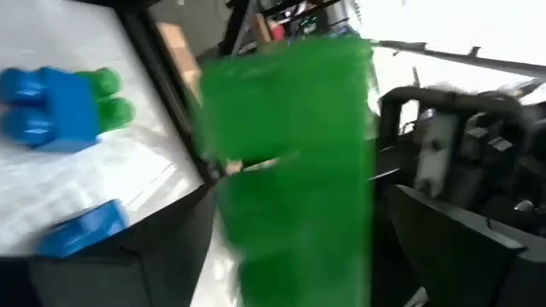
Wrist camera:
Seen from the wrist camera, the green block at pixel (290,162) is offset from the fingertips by 5mm left.
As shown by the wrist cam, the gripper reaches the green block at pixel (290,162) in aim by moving up.
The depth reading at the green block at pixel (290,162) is 83mm.
